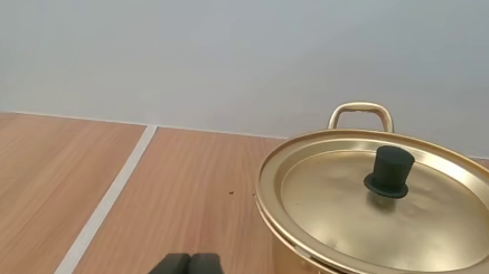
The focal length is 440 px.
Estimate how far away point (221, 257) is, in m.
0.32
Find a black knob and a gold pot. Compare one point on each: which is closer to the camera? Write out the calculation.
Black knob: pixel (393, 161), depth ≈ 26.1 cm
Gold pot: pixel (383, 260), depth ≈ 23.0 cm
Comparison: 23.0 < 26.1
Closer: gold pot
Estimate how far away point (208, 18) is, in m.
0.44
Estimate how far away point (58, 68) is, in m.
0.48
